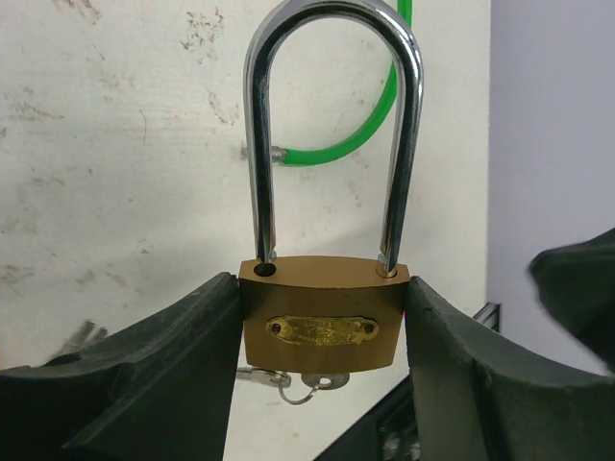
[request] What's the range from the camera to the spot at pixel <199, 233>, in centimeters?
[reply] 26.8
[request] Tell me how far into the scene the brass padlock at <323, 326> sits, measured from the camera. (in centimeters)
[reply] 12.6
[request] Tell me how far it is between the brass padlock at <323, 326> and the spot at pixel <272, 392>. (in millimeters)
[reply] 226
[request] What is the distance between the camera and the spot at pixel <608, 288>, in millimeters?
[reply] 207
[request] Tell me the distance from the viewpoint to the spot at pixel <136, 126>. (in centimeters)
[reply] 23.4
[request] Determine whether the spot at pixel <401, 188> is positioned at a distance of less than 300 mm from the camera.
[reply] Yes.
